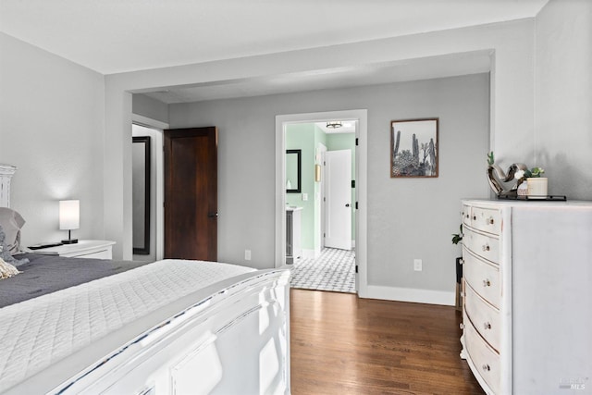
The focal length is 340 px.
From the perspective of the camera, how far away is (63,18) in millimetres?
2508

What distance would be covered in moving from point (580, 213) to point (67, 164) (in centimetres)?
392

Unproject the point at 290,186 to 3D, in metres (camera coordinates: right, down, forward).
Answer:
(-0.09, -0.20, 6.16)

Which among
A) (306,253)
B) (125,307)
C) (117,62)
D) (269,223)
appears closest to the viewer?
(125,307)

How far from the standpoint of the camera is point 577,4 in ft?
6.32

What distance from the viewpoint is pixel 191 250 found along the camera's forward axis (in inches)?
178

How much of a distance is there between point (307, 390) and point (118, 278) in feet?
4.35

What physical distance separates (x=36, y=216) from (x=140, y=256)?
2.24 metres

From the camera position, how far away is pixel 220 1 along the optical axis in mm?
2268

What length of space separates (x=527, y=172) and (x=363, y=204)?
78.5 inches

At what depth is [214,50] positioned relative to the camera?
3012 millimetres

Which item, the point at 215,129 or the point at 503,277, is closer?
the point at 503,277

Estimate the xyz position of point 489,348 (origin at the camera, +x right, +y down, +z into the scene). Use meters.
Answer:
(1.04, 0.81, 1.80)

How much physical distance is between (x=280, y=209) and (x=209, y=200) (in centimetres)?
96

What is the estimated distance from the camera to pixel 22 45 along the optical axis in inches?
112

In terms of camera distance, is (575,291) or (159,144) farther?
(159,144)

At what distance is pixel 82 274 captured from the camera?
5.44ft

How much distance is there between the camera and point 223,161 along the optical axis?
4.54m

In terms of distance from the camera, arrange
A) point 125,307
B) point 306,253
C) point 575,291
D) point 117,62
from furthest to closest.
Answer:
1. point 306,253
2. point 117,62
3. point 575,291
4. point 125,307

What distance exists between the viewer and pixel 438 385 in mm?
2092

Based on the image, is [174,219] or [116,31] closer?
[116,31]

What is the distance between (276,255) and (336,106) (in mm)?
2005

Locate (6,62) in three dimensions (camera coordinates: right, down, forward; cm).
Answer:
(-234, -109, 271)
